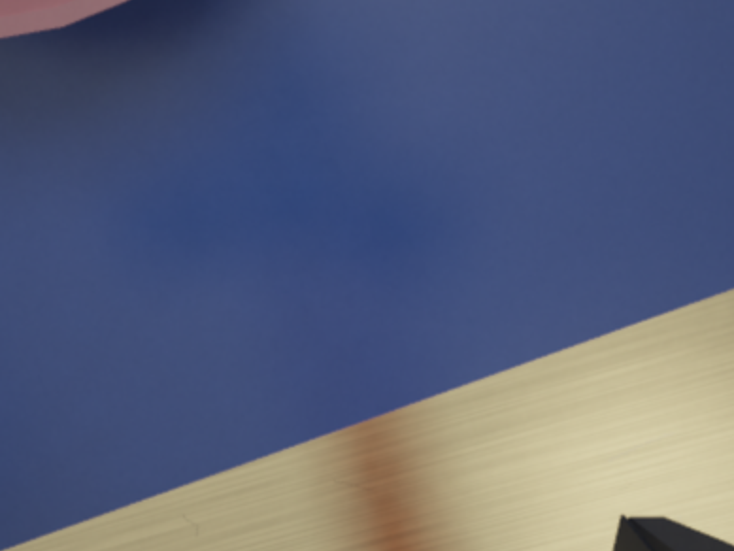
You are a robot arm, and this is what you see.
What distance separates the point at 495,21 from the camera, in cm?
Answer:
approximately 14.1 cm
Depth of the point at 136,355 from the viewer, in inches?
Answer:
approximately 6.1 in
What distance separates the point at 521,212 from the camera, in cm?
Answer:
approximately 15.6 cm
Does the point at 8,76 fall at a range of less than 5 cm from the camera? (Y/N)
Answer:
N
